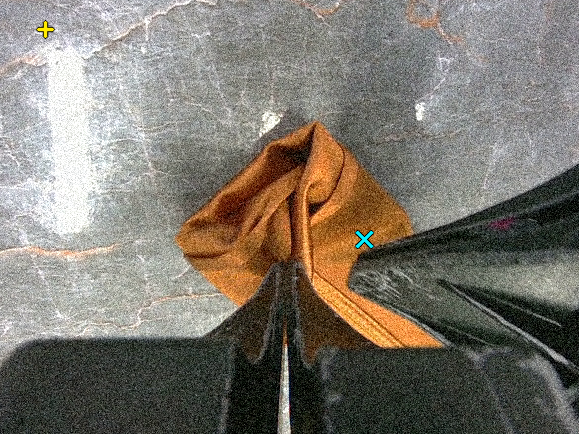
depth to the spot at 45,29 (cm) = 13
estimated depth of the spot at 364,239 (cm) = 17
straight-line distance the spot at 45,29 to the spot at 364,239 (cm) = 14
